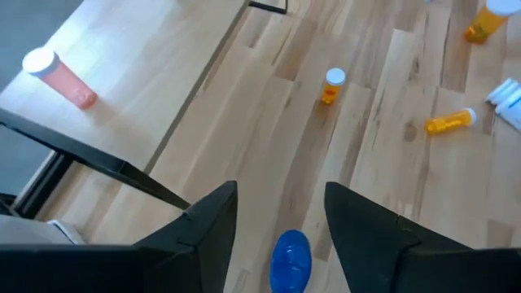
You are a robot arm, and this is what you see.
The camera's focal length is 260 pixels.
how much further does the gripper need to advance to be level with the small pinkish vial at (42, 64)
a. 20.9 centimetres
b. 12.8 centimetres
b
To center the gripper's aim on the small pinkish vial, which vertical direction in the camera picture?
a. down
b. up
b
State whether the small pinkish vial appears left or right of the gripper.
a. right
b. left
b
